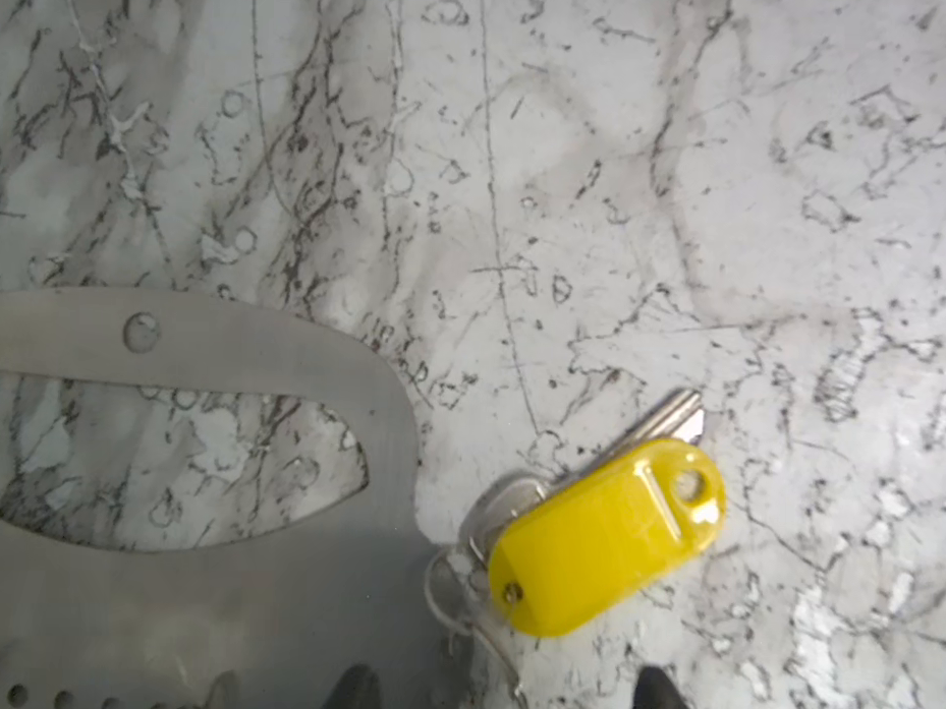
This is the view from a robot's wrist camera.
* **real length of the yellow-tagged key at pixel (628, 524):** 50 millimeters.
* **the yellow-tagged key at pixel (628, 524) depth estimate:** 129 millimeters.
